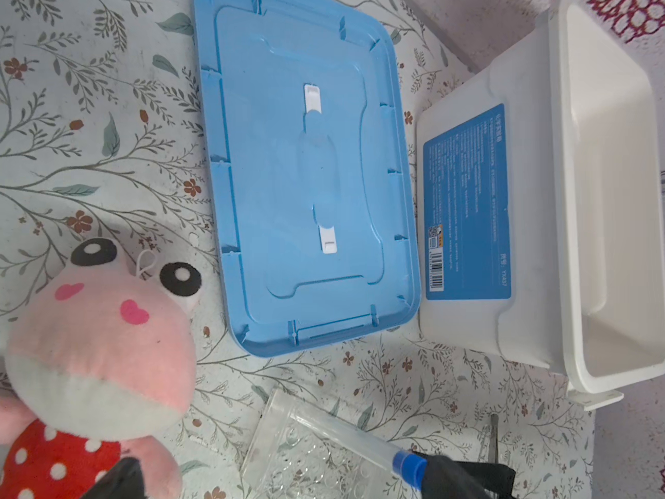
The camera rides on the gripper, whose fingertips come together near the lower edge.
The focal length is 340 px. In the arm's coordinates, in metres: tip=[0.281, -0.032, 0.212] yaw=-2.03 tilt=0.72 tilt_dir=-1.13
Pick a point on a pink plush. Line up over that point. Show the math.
Pink plush: at (99, 351)
Spot straight below the gripper: (180, 385)
Offset right in the picture: about -0.043 m
Offset up in the picture: about 0.022 m
Picture right, in the arm's axes = (cos(yaw), sin(yaw)) = (cos(-2.03), sin(-2.03)) = (-0.443, -0.896)
Picture up, in the arm's axes = (-sin(yaw), cos(yaw)) = (0.896, -0.443)
Move = offset right * picture right + offset up * picture up = -0.043 * (-0.443, -0.896) + 0.022 * (0.896, -0.443) = (0.039, 0.029) m
Goal = tip + move = (0.281, -0.032) + (0.039, 0.029) = (0.320, -0.003) m
Length of the move = sqrt(0.039^2 + 0.029^2) = 0.049 m
Lined up to begin with (within 0.02 m)? 0.049 >= 0.02, so no
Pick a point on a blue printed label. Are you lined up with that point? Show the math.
Blue printed label: at (466, 199)
Spot straight below the gripper: (180, 385)
Offset right in the picture: about 0.298 m
Offset up in the picture: about 0.153 m
Picture right, in the arm's axes = (cos(yaw), sin(yaw)) = (cos(-2.03), sin(-2.03)) = (-0.443, -0.896)
Picture up, in the arm's axes = (-sin(yaw), cos(yaw)) = (0.896, -0.443)
Move = offset right * picture right + offset up * picture up = 0.298 * (-0.443, -0.896) + 0.153 * (0.896, -0.443) = (0.005, -0.335) m
Goal = tip + move = (0.281, -0.032) + (0.005, -0.335) = (0.286, -0.367) m
Length of the move = sqrt(0.005^2 + (-0.335)^2) = 0.335 m
Lined up (within 0.02 m)? 0.335 >= 0.02, so no
